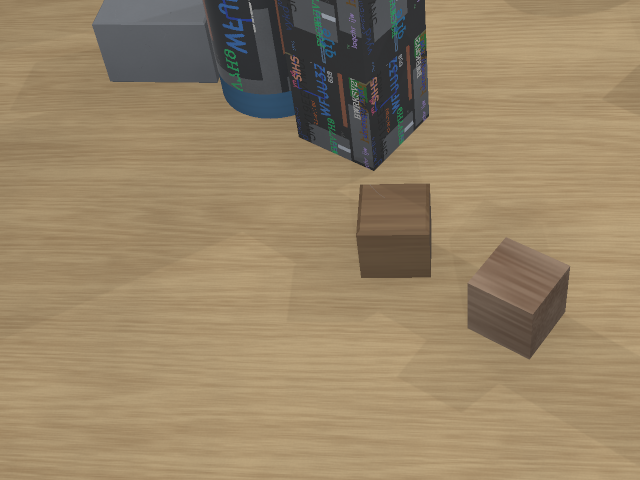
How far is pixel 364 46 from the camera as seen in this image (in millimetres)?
412

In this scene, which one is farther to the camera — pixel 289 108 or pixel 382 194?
pixel 289 108

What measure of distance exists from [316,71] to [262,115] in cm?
6.1

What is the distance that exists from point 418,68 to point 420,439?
172 mm

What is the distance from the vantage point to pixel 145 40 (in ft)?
1.65

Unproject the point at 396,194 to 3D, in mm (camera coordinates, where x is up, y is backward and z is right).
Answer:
(18, -410, 31)

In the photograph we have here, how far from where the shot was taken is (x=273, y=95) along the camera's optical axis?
19.04 inches

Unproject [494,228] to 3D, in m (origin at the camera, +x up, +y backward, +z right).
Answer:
(0.005, -0.430, 0.073)

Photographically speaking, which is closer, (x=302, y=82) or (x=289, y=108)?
(x=302, y=82)

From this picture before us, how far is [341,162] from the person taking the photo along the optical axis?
1.535 feet

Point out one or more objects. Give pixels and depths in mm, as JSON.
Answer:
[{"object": "block", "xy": [394, 230], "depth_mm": 397}]

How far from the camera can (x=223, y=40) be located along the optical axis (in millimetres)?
469

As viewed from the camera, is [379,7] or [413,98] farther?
[413,98]

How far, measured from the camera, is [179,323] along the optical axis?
1.357 ft

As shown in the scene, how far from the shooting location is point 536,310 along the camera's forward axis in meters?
0.37

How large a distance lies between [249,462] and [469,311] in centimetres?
9.9

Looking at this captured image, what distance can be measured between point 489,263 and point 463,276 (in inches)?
1.31

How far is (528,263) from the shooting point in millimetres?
380
